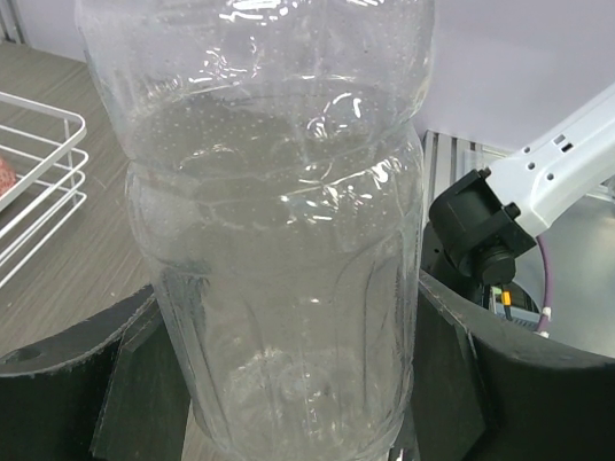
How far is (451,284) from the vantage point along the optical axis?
0.44m

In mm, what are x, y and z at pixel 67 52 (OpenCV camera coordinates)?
(-416, -309, 768)

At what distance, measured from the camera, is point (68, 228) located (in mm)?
491

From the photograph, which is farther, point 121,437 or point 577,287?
point 577,287

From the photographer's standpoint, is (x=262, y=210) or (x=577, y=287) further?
(x=577, y=287)

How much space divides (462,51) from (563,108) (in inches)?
6.70

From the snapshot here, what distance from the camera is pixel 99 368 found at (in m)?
0.07

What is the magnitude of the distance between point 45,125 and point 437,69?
0.55 meters

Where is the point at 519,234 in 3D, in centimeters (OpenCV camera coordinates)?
(17.9, 0.3, 37.9)

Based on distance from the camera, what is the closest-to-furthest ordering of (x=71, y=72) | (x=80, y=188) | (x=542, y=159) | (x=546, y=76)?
(x=542, y=159), (x=80, y=188), (x=546, y=76), (x=71, y=72)

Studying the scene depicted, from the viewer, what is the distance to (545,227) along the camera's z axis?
377mm

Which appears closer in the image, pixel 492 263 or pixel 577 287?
pixel 492 263

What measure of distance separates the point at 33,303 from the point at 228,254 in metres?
0.42

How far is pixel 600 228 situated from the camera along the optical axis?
61.7cm

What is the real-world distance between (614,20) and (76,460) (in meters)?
0.69

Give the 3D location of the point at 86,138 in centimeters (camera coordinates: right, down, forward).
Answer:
(-29.4, -12.3, 59.6)

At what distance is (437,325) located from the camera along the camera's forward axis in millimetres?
103

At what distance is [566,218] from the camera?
2.040ft

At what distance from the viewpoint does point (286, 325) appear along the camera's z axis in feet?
0.31

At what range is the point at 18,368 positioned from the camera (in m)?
0.07

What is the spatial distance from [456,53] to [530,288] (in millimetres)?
331

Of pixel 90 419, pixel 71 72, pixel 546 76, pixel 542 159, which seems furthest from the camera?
pixel 71 72

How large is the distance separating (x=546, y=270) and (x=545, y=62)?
28.4cm
